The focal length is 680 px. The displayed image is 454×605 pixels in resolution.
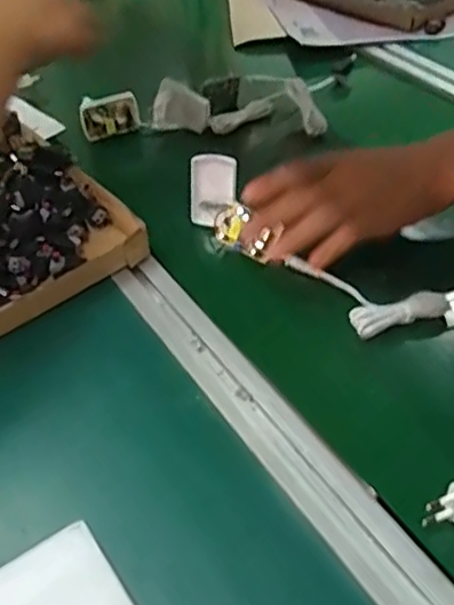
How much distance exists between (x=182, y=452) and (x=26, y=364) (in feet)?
0.472

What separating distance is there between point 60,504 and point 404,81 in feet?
2.029

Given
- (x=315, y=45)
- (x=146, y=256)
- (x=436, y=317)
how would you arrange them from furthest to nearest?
(x=315, y=45) > (x=146, y=256) > (x=436, y=317)

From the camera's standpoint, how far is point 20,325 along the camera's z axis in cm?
52.1

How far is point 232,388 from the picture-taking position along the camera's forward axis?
1.550 feet

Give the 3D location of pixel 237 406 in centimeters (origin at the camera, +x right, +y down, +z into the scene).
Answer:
(0.7, 7.1, 45.9)

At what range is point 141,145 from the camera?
2.410 feet

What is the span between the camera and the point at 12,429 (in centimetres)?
46.9

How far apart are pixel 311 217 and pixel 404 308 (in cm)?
9.9

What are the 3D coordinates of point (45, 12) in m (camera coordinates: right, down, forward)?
(-0.155, -0.247, 0.586)

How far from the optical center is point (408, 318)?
50.0 centimetres

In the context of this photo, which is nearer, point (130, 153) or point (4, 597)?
point (4, 597)

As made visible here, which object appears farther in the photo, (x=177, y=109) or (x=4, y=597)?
(x=177, y=109)

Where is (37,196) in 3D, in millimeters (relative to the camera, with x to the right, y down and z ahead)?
(-168, -94, 602)

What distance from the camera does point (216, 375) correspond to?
0.480 meters

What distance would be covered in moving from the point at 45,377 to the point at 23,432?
4.5cm

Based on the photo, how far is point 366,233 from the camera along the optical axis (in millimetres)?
529

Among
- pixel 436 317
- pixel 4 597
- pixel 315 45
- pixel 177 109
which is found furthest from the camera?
pixel 315 45

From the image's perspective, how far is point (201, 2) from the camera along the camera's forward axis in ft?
4.056

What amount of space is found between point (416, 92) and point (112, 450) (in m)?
0.573

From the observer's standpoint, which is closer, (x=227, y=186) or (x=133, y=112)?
(x=227, y=186)

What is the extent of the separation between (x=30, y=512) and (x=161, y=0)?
1.003 metres

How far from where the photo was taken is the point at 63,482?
442 mm
